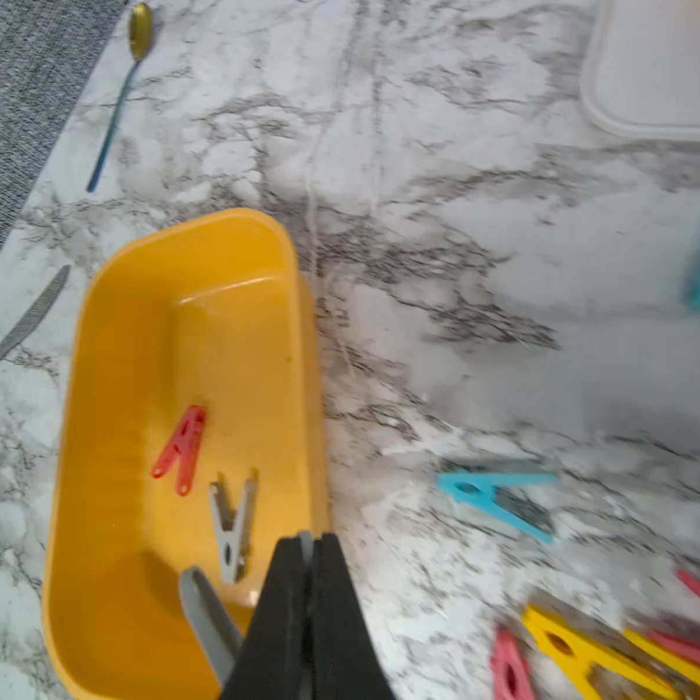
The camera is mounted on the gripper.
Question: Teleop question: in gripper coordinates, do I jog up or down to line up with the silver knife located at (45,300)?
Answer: down

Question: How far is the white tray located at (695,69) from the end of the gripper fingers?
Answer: 12.6 inches

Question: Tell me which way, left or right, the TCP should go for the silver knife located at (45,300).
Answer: left

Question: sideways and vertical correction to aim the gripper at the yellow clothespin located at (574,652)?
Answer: right 4.6 inches, then down 4.0 inches

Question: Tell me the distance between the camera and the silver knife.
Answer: 15.5 inches

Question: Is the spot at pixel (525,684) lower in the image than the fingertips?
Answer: yes

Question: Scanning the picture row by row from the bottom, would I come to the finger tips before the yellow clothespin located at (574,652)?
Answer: no

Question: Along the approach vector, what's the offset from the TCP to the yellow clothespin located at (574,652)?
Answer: 1.4 inches

